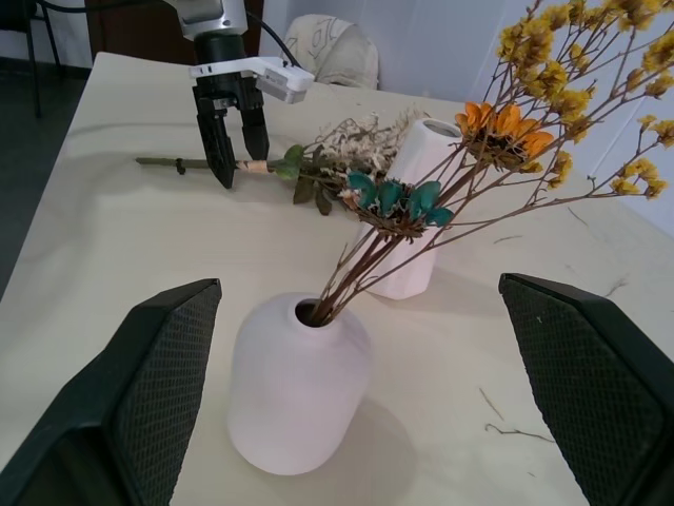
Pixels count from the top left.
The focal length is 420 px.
The range from the camera to the short vase is 0.197m.
A gripper closing on the short vase needs an opening of about 0.071m.
